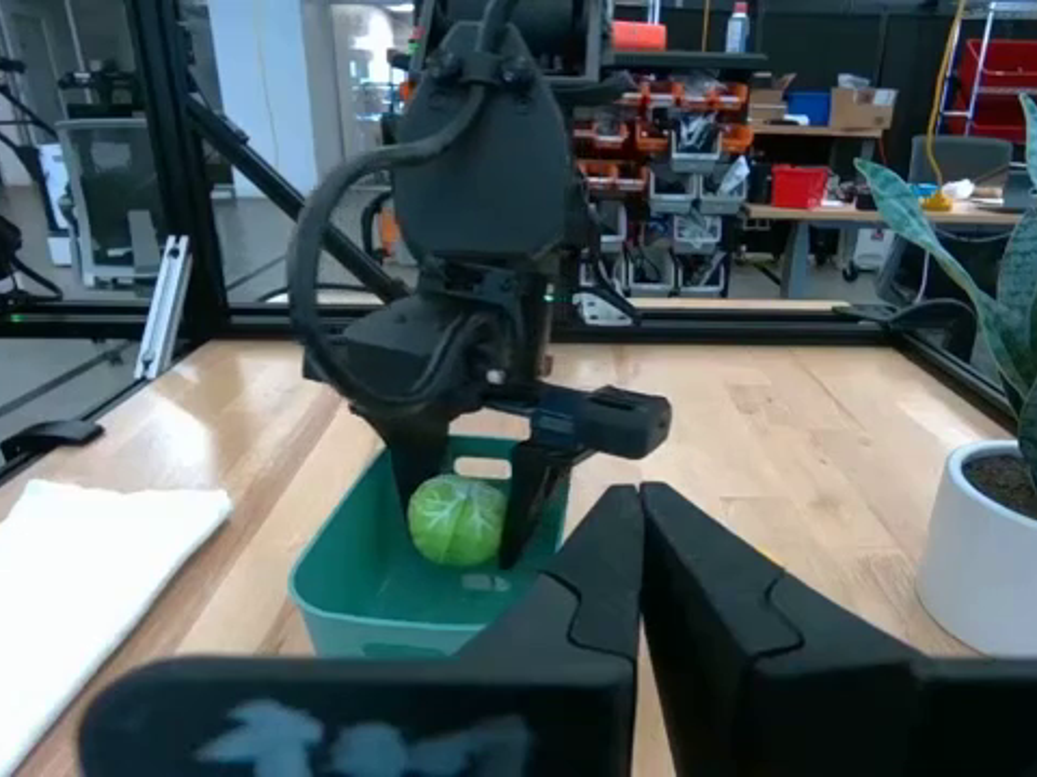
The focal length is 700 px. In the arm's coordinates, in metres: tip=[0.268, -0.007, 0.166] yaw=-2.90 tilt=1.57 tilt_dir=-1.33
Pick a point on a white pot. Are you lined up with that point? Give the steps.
White pot: pixel (1035, 590)
Where the gripper would land if lowered straight down: below the picture
Gap right in the picture ≈ 0.193 m
Gap up in the picture ≈ 0.159 m
Picture right, in the arm's axes = (cos(yaw), sin(yaw)) = (cos(-2.90), sin(-2.90)) = (-0.971, -0.239)
Picture up, in the arm's axes = (-sin(yaw), cos(yaw)) = (0.239, -0.971)
Move = gap right × picture right + gap up × picture up = 0.193 × (-0.971, -0.239) + 0.159 × (0.239, -0.971) = (-0.149, -0.201) m
New position = tip + move = (0.268, -0.007) + (-0.149, -0.201) = (0.119, -0.208) m
Length of the move = √((-0.149)² + (-0.201)²) = 0.250 m
Lined up (within 0.02 m)? 0.250 ≥ 0.02, so no
